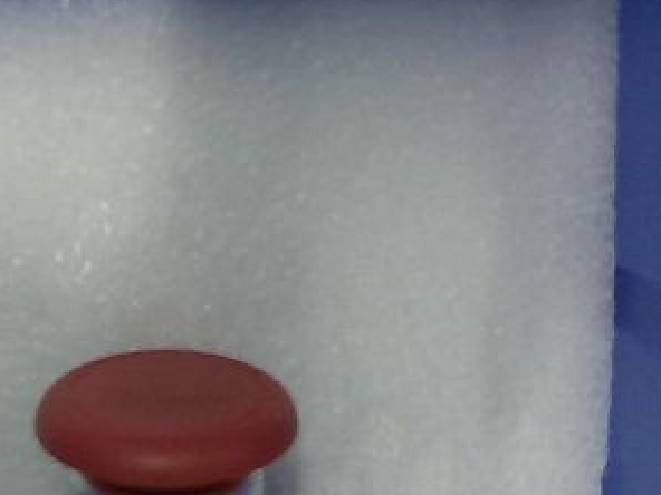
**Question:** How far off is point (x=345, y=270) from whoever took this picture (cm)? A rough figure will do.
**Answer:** Approx. 18 centimeters

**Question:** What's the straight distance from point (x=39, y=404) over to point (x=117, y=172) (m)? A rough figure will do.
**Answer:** Approx. 0.04 meters

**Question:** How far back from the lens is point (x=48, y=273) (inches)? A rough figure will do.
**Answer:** Approx. 7 inches

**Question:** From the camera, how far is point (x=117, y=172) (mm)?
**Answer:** Approx. 167 millimeters

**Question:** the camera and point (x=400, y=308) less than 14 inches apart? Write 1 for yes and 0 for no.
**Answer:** 1

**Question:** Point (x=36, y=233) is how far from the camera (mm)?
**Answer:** Approx. 166 millimeters

